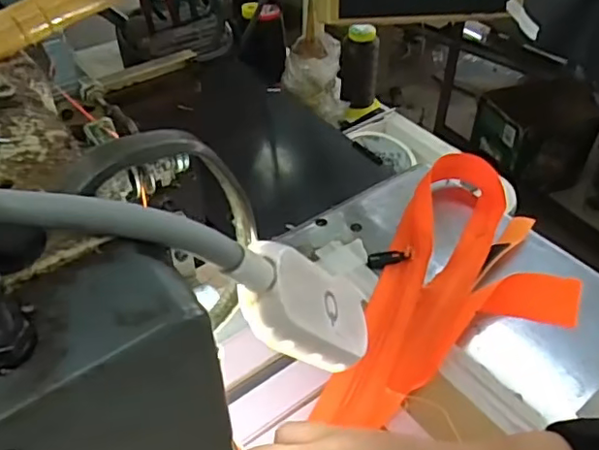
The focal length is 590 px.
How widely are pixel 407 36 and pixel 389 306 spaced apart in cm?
185.9

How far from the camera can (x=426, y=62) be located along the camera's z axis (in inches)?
75.20

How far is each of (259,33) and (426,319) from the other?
0.496 m

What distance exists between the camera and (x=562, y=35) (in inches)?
46.30

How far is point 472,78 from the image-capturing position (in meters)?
2.040

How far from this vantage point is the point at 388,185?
523mm

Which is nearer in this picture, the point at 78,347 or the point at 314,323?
the point at 78,347

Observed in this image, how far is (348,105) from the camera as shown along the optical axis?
30.45 inches

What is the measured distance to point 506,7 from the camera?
1.521 ft

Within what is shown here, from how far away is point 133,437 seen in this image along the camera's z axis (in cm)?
13.8

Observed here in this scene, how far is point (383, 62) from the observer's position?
1.823 meters

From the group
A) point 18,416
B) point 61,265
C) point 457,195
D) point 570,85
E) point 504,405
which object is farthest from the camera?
point 570,85

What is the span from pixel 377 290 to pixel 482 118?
4.116 feet

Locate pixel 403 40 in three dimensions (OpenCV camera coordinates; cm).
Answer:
(37.5, -66.5, 211.6)

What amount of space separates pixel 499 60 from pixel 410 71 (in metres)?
0.291

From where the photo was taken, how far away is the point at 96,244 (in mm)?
139

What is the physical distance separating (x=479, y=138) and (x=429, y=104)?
28.2 centimetres

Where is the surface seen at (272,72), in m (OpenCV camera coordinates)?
(-0.036, -0.205, 0.790)

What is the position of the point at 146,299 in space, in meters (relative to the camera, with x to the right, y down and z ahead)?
(-0.034, 0.016, 0.129)

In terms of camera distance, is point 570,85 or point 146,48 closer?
point 146,48

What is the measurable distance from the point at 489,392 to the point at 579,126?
1.236 metres

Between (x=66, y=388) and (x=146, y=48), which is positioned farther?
(x=146, y=48)

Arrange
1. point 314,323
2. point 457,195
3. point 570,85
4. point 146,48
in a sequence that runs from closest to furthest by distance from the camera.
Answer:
point 314,323 → point 457,195 → point 146,48 → point 570,85
